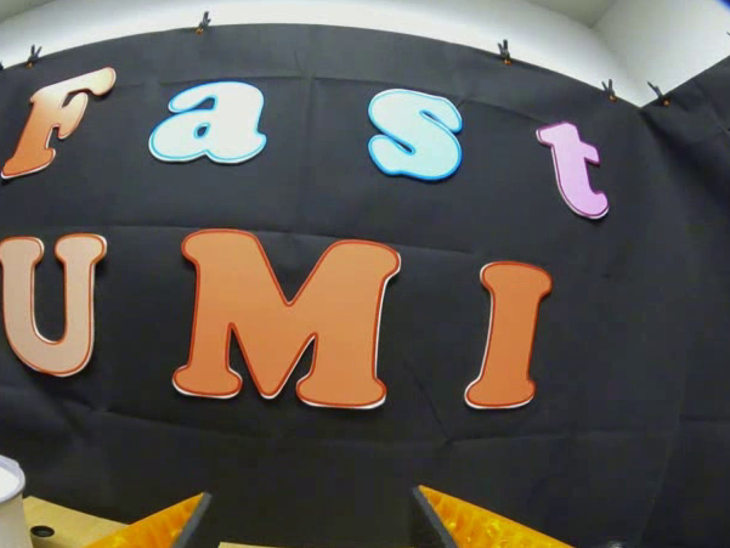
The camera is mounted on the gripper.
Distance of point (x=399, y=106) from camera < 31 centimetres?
No.
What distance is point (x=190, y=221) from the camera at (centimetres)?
The depth is 53.2 centimetres.
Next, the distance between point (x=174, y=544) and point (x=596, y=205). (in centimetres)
Looks like 82.1 centimetres.
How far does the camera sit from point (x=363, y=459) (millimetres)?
I'd say 533 millimetres.
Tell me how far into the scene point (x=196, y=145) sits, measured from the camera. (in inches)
Around 21.5 inches.
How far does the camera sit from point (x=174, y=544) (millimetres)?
Its depth is about 80 millimetres.
